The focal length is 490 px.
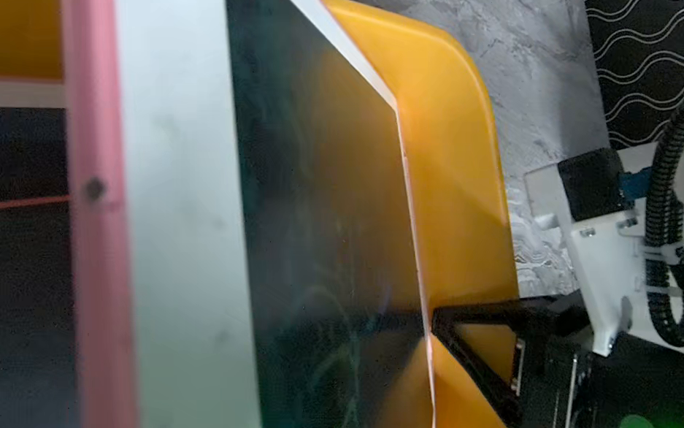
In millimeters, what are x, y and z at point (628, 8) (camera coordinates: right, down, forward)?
(379, -254, 590)

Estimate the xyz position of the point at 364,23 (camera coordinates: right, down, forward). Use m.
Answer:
(0.012, -0.092, 0.240)

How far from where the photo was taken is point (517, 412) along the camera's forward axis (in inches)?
11.32

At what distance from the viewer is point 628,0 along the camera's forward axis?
588 mm

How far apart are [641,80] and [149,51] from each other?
0.691 m

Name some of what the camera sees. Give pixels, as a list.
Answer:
- white writing tablet [175,177]

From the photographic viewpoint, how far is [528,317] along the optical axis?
29.2cm

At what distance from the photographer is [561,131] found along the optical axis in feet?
1.845

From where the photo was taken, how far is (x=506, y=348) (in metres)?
0.313

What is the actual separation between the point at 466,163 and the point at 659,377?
0.151m

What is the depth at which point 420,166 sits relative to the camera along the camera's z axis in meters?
0.323

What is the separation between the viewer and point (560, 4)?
552 mm

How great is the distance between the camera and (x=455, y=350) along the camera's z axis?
0.318m

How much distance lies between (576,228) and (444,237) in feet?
0.291
